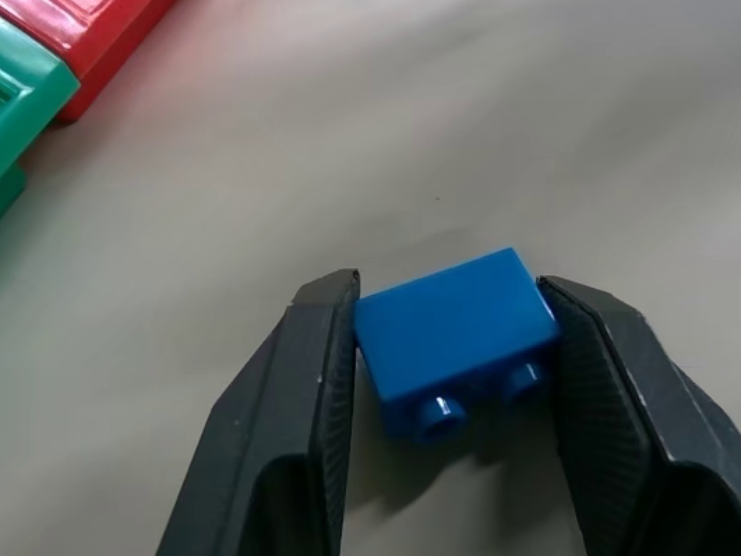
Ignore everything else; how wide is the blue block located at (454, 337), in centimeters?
3.1 centimeters
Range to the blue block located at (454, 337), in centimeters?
8.9 centimeters
